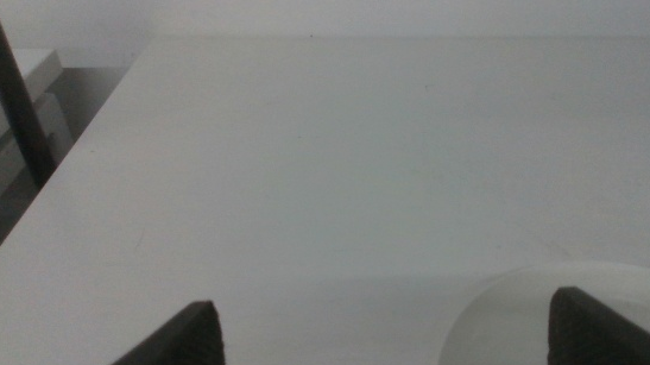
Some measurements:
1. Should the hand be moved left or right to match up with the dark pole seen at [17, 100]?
left
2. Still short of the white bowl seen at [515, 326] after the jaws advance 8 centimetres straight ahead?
yep
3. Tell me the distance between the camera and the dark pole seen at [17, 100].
about 37.5 centimetres
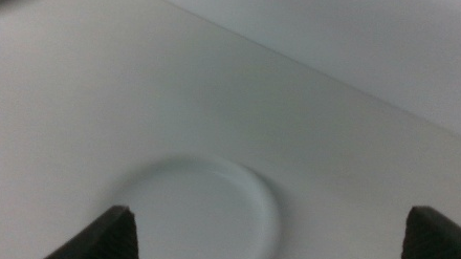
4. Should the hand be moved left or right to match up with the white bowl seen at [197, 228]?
left
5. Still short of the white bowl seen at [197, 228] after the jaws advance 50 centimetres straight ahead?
nope
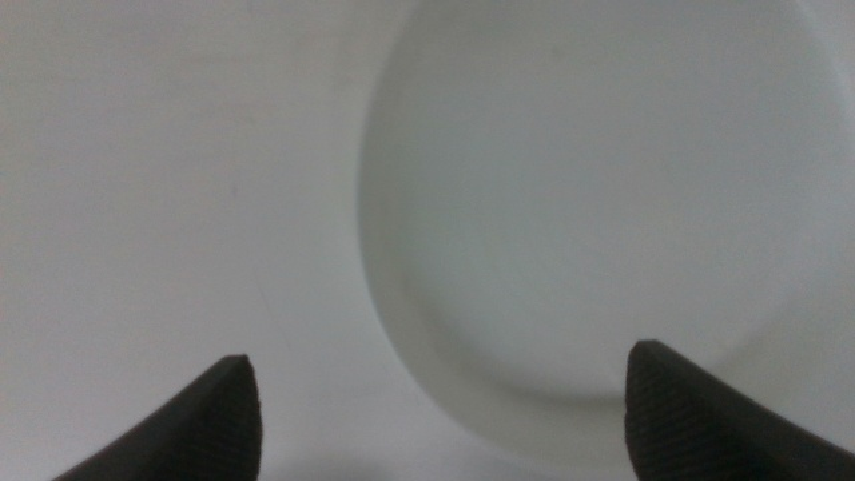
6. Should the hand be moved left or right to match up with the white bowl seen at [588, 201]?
right
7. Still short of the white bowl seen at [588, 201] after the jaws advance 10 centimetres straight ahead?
nope
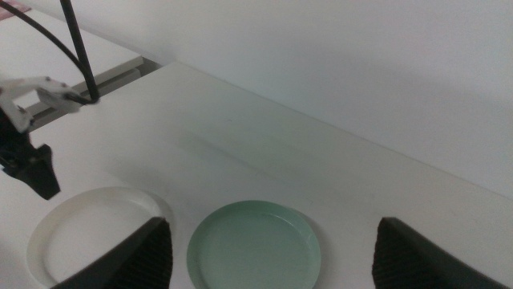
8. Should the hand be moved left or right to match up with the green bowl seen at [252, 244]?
left
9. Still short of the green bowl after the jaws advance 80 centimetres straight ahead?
nope
